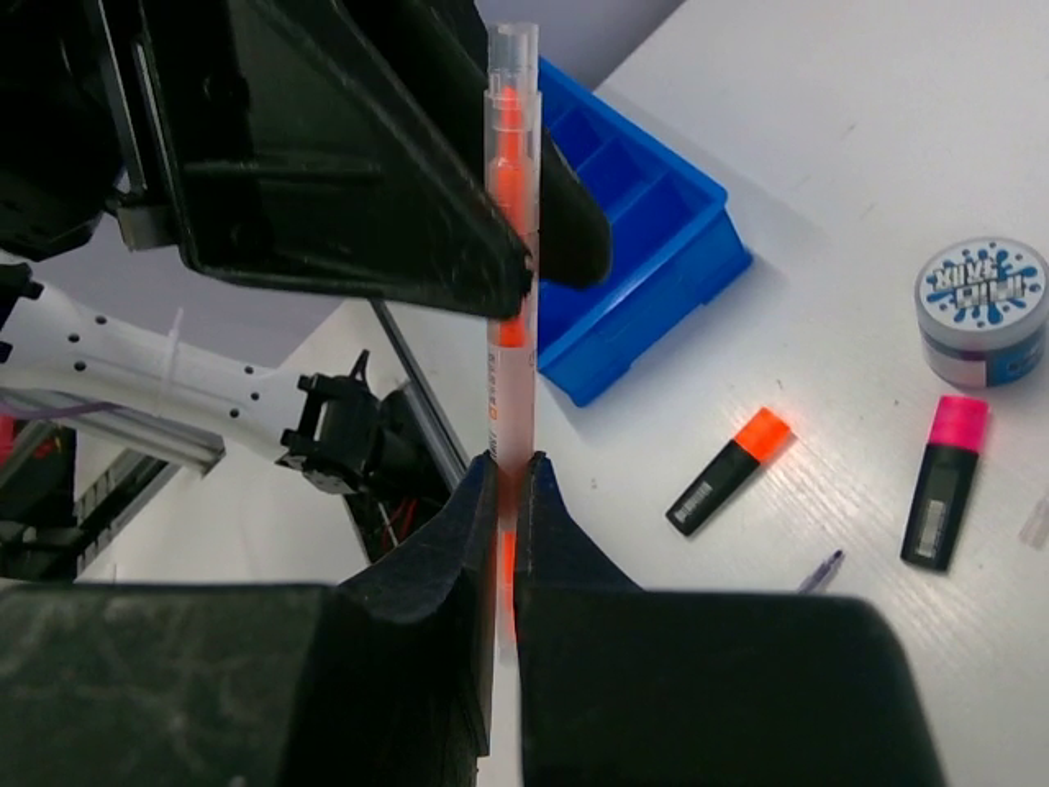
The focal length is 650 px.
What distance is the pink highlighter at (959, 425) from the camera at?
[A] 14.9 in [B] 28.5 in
A

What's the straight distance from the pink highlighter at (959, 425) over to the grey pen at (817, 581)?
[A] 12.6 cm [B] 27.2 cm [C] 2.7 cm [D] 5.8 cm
A

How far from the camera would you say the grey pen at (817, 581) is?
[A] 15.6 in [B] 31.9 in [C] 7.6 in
A

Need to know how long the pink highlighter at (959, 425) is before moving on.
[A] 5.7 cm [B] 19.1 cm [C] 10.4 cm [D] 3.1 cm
C

